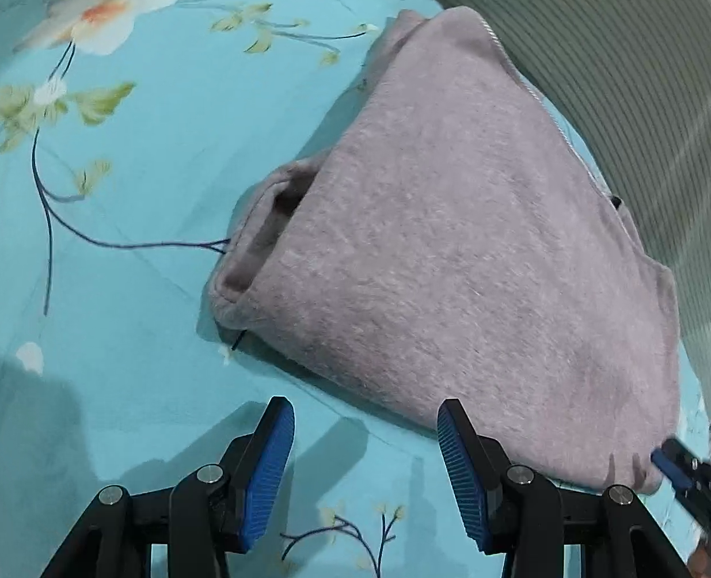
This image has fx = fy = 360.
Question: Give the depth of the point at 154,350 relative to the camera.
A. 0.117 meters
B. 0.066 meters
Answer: A. 0.117 meters

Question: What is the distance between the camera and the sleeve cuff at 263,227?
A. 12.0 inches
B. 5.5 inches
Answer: B. 5.5 inches

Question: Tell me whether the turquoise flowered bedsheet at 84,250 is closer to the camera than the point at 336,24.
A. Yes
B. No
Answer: A. Yes

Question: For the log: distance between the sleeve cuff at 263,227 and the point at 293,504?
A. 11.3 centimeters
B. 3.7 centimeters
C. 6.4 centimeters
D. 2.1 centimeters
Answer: A. 11.3 centimeters

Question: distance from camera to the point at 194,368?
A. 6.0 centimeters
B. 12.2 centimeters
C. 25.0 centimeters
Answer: B. 12.2 centimeters

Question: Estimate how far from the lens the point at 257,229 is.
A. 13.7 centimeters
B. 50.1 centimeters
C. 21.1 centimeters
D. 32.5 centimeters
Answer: A. 13.7 centimeters

